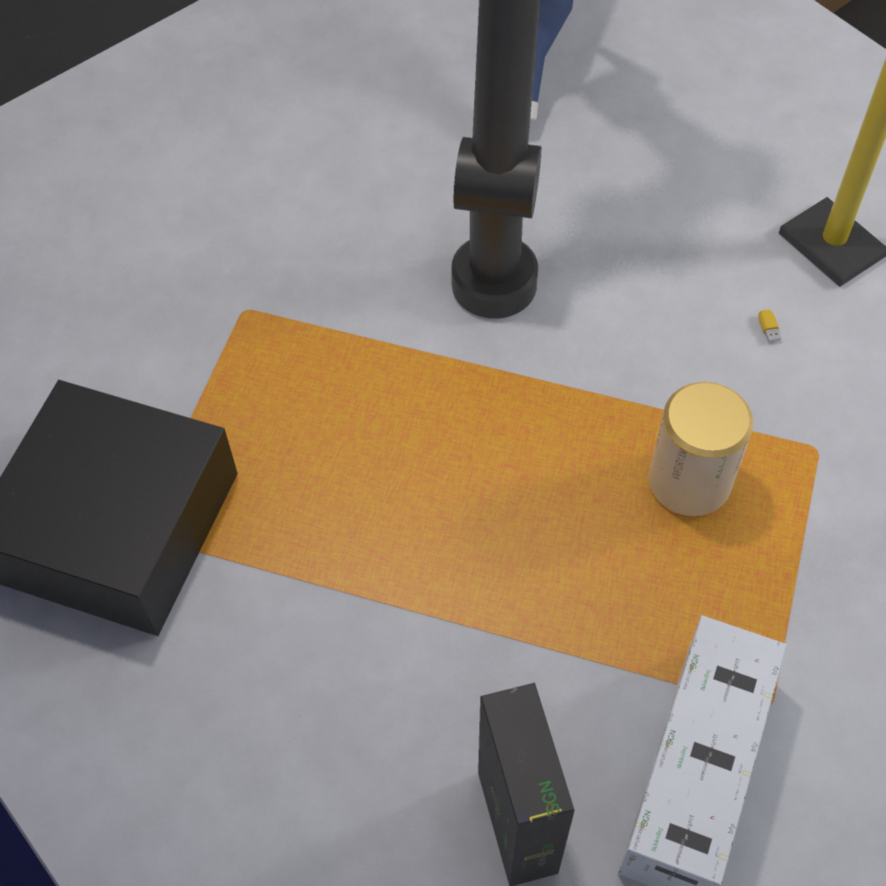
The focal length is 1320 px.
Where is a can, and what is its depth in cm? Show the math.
Position in the image: (699, 448)
Endpoints: (657, 438), (741, 459)
Apparent size = √((741 − 657)² + (459 − 438)²) = 87 px
Real size ≈ 7.1 cm
Distance from the camera = focal length × real size / apparent size = 1320 × 7.1 / 87 = 107.7 cm
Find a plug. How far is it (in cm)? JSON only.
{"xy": [769, 325], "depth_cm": 125.9}
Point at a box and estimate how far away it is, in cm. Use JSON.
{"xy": [523, 784], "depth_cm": 86.6}
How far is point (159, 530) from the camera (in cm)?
107.3
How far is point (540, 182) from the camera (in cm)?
137.1
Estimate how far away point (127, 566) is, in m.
1.056
